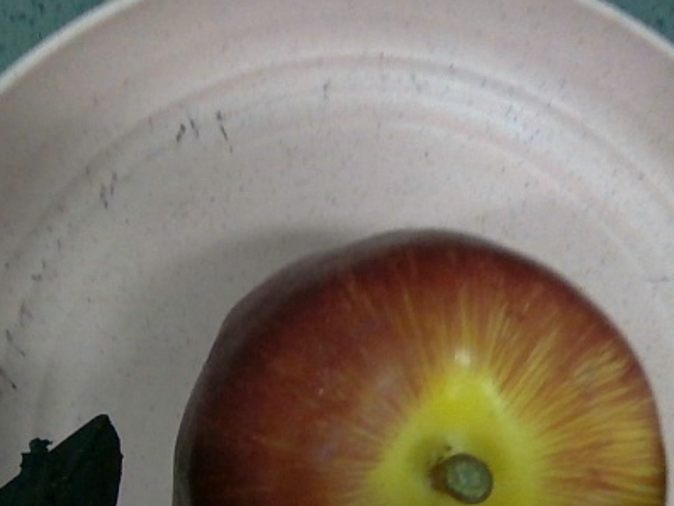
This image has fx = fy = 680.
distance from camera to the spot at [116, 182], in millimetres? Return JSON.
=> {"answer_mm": 151}
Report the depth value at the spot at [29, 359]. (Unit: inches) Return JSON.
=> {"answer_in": 5.5}
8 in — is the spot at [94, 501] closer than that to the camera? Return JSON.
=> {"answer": true}
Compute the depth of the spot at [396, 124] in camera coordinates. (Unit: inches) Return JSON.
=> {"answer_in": 6.7}
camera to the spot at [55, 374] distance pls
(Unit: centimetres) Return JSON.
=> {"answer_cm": 14.1}
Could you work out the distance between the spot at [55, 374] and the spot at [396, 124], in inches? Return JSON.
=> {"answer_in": 3.9}
